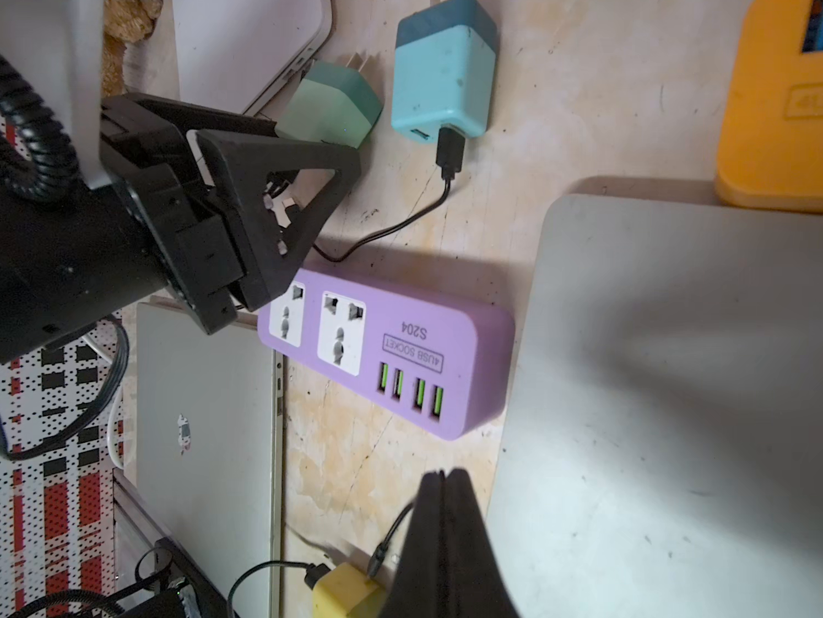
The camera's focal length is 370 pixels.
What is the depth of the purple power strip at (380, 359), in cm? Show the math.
True size ≈ 5.1 cm
Edge pixels: (370, 400), (399, 286)
Size in the image = √((399 − 370)² + (400 − 286)²) = 118 px
Depth = focal length × true size ÷ size in the image = 370 × 5.1 ÷ 118 = 16.0 cm
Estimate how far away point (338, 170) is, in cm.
19.2
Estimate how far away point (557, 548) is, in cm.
13.8
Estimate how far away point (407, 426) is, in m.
0.200
